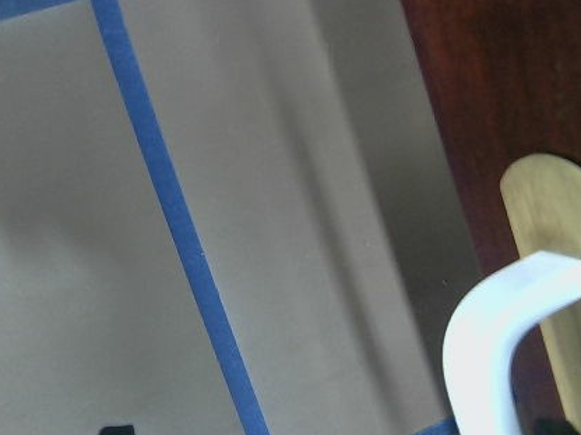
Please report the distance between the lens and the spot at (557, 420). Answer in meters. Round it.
0.14 m.

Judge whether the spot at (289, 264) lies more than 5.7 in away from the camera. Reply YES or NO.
YES.

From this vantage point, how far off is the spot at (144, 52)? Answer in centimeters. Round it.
25 cm.

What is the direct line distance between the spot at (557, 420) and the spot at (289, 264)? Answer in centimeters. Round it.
15 cm.

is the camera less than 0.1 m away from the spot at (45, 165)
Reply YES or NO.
NO.

